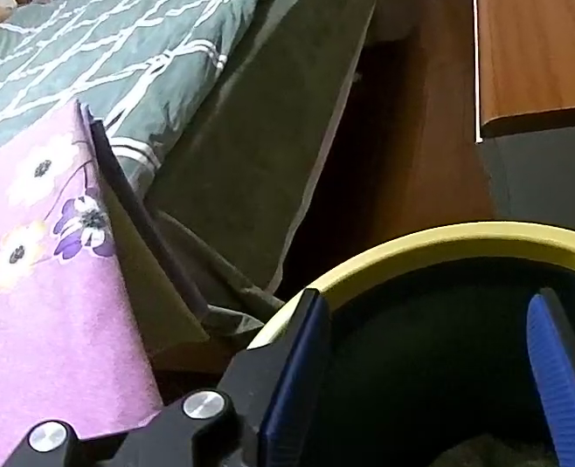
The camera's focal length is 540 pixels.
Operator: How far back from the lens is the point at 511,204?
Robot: 23.0 inches
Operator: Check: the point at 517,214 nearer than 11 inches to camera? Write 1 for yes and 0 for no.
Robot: 0
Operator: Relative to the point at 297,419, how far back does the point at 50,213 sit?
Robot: 10.5 inches
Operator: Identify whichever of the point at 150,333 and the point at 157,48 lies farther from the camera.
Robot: The point at 157,48
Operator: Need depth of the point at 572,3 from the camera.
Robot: 24.7 inches
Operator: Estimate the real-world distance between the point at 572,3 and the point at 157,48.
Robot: 31.9 inches
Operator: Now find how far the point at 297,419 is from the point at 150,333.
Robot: 22.6 inches
